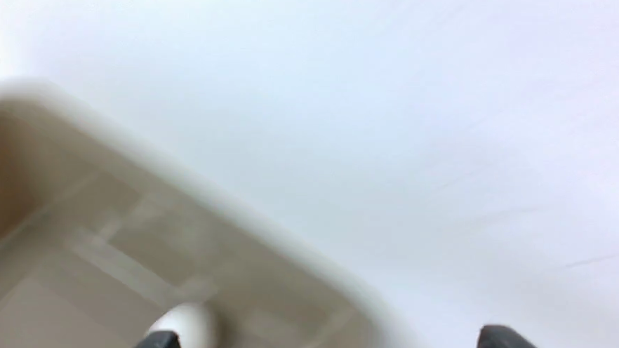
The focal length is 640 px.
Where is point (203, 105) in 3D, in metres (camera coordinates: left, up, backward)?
(0.059, 0.038, -0.355)

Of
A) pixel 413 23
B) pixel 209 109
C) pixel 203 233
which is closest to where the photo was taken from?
pixel 413 23

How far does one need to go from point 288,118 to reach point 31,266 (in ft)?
0.888

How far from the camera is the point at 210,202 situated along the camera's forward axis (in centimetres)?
39.6

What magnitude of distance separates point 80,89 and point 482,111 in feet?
0.935

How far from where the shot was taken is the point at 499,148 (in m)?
0.251

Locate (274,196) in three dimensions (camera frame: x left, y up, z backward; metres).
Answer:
(0.021, -0.013, -0.368)

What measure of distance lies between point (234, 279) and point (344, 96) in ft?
0.634

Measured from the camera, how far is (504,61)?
0.739ft

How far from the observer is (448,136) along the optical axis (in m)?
0.262

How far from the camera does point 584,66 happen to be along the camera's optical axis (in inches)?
8.26

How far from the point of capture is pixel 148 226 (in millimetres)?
446

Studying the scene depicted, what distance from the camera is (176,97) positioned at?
36.6 cm

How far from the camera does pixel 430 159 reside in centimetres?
27.6

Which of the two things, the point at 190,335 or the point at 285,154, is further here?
the point at 190,335

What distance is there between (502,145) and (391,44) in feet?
0.190

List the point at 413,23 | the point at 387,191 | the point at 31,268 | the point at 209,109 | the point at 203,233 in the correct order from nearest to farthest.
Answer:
1. the point at 413,23
2. the point at 387,191
3. the point at 209,109
4. the point at 203,233
5. the point at 31,268

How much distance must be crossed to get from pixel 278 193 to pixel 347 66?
115 millimetres

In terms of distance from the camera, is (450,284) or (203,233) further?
(203,233)

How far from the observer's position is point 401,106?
0.266 metres

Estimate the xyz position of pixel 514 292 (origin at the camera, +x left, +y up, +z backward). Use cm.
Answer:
(-9.7, -5.7, -30.1)

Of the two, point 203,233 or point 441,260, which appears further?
point 203,233

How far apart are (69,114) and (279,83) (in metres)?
0.196
